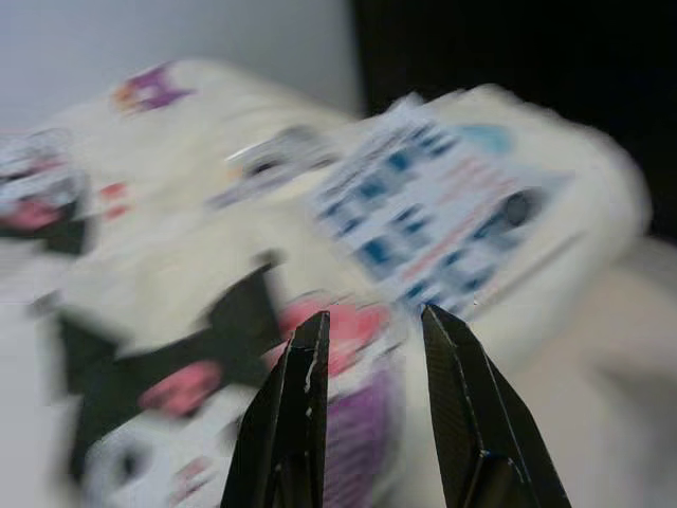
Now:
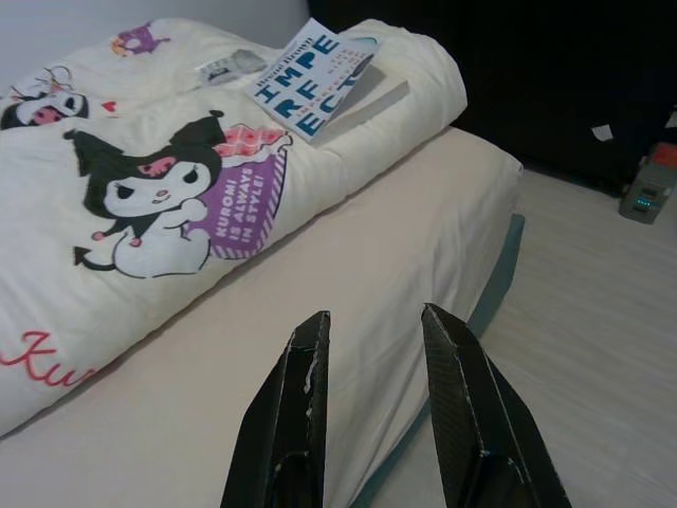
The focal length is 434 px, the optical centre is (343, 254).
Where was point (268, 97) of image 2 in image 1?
[345, 226]
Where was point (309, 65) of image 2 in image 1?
[407, 174]
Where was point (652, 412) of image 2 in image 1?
out of view
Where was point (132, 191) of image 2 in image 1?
[147, 457]
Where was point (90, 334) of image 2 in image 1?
out of view
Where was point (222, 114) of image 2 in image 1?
[280, 263]
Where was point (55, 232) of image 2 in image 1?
out of view
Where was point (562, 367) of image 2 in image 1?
out of view
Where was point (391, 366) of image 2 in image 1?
out of view
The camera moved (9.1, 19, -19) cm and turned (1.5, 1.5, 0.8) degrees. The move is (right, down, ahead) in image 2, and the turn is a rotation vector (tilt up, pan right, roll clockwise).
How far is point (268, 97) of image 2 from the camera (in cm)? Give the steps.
Same point in image 1: (345, 226)
Lens distortion: small
Corrected for the turn = (345, 226) rotated by (-1.5, -1.5, -0.8) degrees = (333, 237)
Disparity in y = 237 − 97 = 140 px
Pixels from centre = 237 − 254 = -17 px
Depth = (focal length × move down − pixels from centre × move ahead) / disparity = (434 × 19 − (-17) × (-19)) / 140 = (8246 − 323) / 140 = 7923 / 140 = 56.6 cm
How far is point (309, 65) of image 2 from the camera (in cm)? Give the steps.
Same point in image 1: (407, 174)
Lens distortion: small
Corrected for the turn = (407, 174) rotated by (-1.5, -1.5, -0.8) degrees = (394, 185)
Disparity in y = 185 − 65 = 120 px
Pixels from centre = 185 − 254 = -69 px
Depth = (focal length × move down − pixels from centre × move ahead) / disparity = (434 × 19 − (-69) × (-19)) / 120 = (8246 − 1311) / 120 = 6935 / 120 = 57.8 cm
